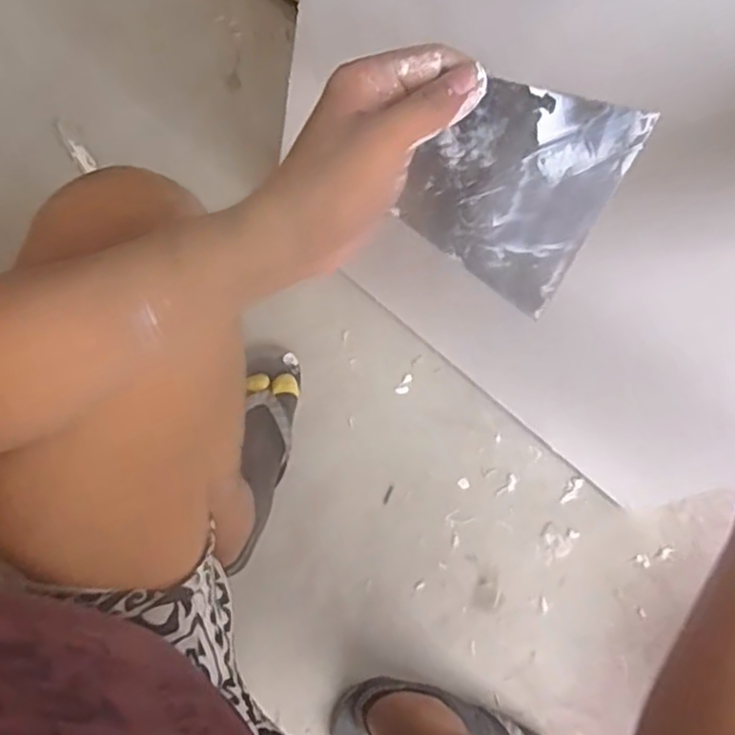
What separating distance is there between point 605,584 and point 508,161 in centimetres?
64.0

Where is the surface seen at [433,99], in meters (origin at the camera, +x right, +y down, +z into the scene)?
(0.030, -0.123, 0.305)

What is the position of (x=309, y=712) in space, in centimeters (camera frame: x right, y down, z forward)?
(-6.5, 38.4, 77.8)

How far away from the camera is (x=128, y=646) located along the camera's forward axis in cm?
36.7

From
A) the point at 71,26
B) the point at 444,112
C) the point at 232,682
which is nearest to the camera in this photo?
the point at 444,112

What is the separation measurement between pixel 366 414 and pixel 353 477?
0.259 feet

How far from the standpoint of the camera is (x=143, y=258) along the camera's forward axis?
336 millimetres

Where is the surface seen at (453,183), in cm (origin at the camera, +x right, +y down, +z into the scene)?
(4.3, -9.3, 33.9)

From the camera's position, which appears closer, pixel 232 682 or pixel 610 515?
pixel 232 682

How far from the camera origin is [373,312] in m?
0.865

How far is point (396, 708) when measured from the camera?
706 millimetres

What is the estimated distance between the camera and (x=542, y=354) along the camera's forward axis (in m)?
0.815

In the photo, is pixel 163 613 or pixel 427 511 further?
pixel 427 511

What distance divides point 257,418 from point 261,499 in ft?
0.309

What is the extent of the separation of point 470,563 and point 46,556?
20.95 inches

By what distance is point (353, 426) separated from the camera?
852 mm

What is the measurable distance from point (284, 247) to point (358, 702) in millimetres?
627

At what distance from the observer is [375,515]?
0.837 metres

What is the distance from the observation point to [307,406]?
2.781 feet

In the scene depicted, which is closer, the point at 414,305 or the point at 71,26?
the point at 414,305

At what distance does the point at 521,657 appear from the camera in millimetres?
805

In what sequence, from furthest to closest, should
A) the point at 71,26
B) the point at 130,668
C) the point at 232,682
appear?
the point at 71,26
the point at 232,682
the point at 130,668

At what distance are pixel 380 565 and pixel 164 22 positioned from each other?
831mm
